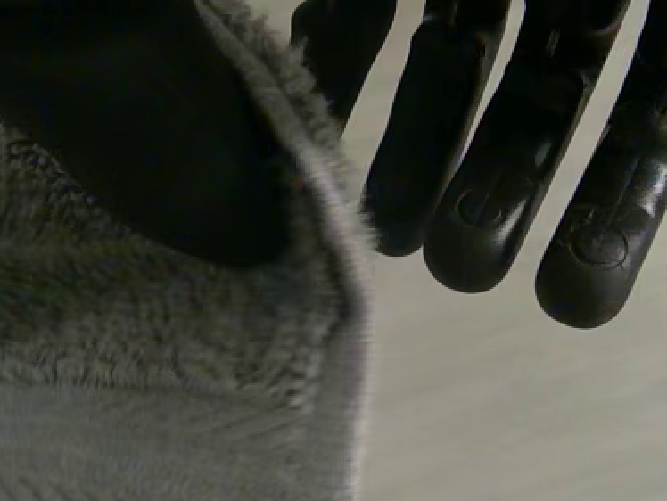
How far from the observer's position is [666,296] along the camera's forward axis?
0.54 metres

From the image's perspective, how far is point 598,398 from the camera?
0.54 meters

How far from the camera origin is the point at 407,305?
21.85 inches

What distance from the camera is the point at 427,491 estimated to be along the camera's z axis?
1.766ft

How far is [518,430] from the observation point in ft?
1.77

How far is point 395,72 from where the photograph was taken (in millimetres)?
576

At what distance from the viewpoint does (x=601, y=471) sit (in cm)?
53.2

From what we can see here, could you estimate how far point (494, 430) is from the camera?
1.772ft

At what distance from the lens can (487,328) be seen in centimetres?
54.9
